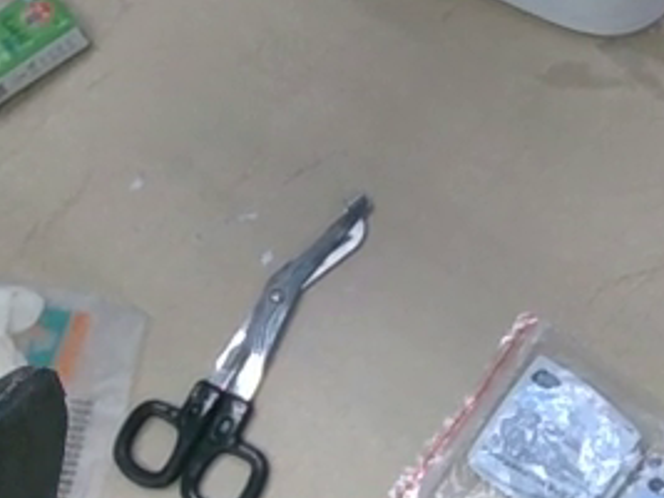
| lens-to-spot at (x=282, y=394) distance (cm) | 43.1 |
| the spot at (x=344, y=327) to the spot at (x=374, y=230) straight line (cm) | 4.3 |
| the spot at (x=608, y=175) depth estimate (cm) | 43.9 |
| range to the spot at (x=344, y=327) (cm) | 43.6 |
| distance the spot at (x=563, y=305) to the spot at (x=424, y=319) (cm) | 5.5 |
